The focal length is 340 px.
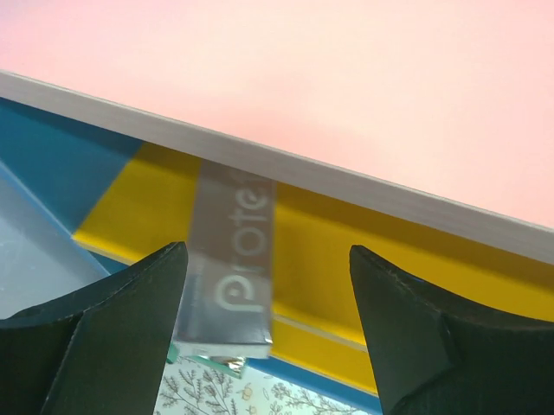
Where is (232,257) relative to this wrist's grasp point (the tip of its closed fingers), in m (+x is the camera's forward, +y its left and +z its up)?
(0.016, 0.017, -0.005)

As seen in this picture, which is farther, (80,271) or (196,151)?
(80,271)

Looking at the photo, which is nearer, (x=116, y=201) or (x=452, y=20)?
(x=452, y=20)

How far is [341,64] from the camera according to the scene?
0.323 feet

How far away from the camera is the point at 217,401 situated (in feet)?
1.324

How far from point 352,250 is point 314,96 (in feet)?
0.250

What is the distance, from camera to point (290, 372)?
0.413 m

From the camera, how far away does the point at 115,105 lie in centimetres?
8.7

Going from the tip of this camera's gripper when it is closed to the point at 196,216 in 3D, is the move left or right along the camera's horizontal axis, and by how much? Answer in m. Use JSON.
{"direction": "left", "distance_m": 0.037}

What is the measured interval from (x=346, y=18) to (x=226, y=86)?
0.170ft

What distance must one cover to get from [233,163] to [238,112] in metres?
0.013

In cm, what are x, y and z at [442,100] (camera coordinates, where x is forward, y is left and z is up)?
(9.2, -4.7, 3.0)

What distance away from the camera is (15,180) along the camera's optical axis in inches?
6.36

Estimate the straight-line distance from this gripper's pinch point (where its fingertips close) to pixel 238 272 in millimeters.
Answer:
21

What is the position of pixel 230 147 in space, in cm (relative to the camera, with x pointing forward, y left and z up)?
(8.5, 1.0, 1.6)

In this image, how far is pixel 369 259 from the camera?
0.404 ft

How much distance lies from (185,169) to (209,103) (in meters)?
0.157

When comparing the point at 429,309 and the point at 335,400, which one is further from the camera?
the point at 335,400

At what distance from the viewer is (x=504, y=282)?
199 millimetres

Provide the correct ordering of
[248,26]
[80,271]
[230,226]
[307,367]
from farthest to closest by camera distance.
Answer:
[80,271], [307,367], [230,226], [248,26]

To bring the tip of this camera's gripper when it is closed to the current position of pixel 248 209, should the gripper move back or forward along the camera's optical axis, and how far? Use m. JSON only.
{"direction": "forward", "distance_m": 0.030}

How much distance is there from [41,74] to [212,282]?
0.339 feet

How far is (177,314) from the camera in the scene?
137 millimetres

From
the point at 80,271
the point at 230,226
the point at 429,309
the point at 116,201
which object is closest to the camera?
the point at 429,309

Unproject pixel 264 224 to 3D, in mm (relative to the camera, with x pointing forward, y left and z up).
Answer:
(176, 3, -7)

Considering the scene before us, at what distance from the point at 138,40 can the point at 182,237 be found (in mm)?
130

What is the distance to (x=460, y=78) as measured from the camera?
9.7cm
